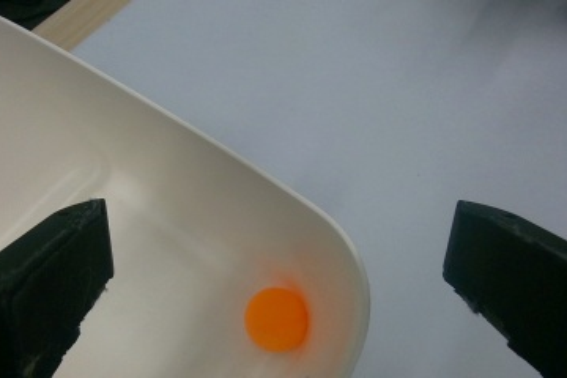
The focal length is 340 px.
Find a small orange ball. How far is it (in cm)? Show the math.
Position in the image: (276, 320)
Endpoints: (276, 289), (276, 352)
Span in the image = 352 - 289 = 63 px
Actual span ≈ 4.0 cm
Distance = focal length * actual span / span in the image = 340 * 4.0 / 63 = 21.6 cm
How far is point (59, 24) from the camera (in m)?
0.414
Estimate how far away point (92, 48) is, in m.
0.382
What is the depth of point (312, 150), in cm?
30.7
